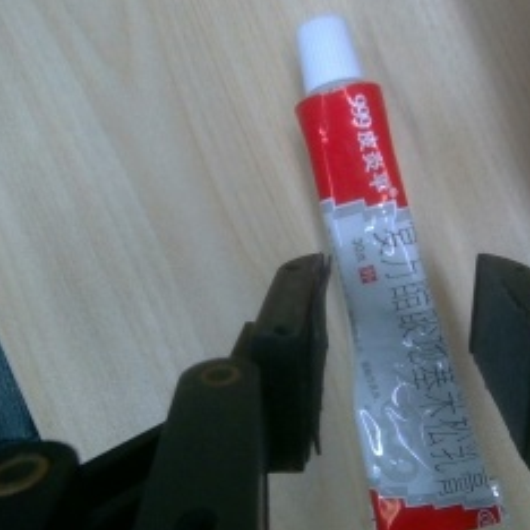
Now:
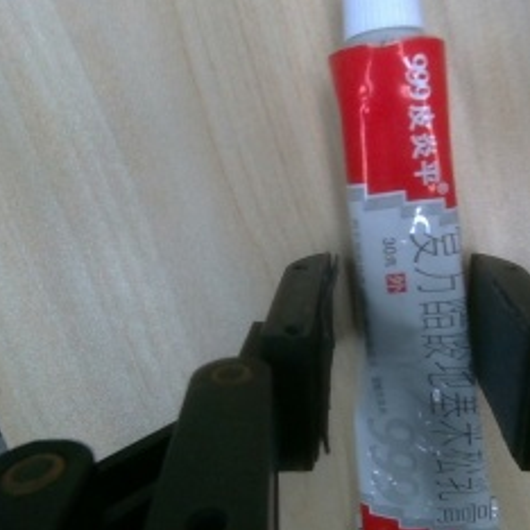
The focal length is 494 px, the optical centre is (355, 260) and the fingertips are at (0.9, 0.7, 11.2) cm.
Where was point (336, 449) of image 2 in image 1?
[331, 448]
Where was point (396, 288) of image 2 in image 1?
[368, 278]
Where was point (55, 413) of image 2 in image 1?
[97, 438]
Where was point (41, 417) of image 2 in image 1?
[85, 444]
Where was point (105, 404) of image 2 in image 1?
[138, 426]
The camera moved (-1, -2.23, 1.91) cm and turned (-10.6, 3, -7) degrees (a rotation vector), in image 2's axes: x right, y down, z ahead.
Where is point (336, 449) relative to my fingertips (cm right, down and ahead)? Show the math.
In image 1: (331, 448)
Lens distortion: small
Corrected for the turn = (331, 448) rotated by (10.6, -3, 7) degrees = (290, 344)
Parallax in y = 344 − 449 = -105 px
Pixels from centre = 344 − 260 = 84 px
Depth = (focal length × move down − pixels from centre × move ahead) ÷ parallax = (494 × (-2.23) − 84 × 1.91) ÷ (-105) = (-1101.62 − 160.44) ÷ (-105) = -1262.06 ÷ (-105) = 12.0 cm
Right of the camera = (x − centre x) × depth ÷ focal length = (336 − 355) × 12.0 ÷ 494 = -0.5 cm
Down from the camera = (y − centre y) × depth ÷ focal length = (449 − 260) × 12.0 ÷ 494 = 4.6 cm
From the fingertips = (right, down, depth) − fingertips = (-0.5, 4.6, 12.0) − (0.9, 0.7, 11.2) = (-1.4, 3.9, 0.8) cm
Between the fingers? no
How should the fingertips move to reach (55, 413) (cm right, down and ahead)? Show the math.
In image 1: (97, 438)
Lens distortion: small
Corrected for the turn = (97, 438) rotated by (10.6, -3, 7) degrees = (61, 311)
Parallax in y = 311 − 413 = -102 px
Pixels from centre = 311 − 260 = 51 px
Depth = (focal length × move down − pixels from centre × move ahead) ÷ parallax = (494 × (-2.23) − 51 × 1.91) ÷ (-102) = (-1101.62 − 97.41) ÷ (-102) = -1199.03 ÷ (-102) = 11.8 cm
Right of the camera = (x − centre x) × depth ÷ focal length = (55 − 355) × 11.8 ÷ 494 = -7.2 cm
Down from the camera = (y − centre y) × depth ÷ focal length = (413 − 260) × 11.8 ÷ 494 = 3.7 cm
From the fingertips = (right, down, depth) − fingertips = (-7.2, 3.7, 11.8) − (0.9, 0.7, 11.2) = (-8.1, 3.0, 0.6) cm
Between the fingers? no
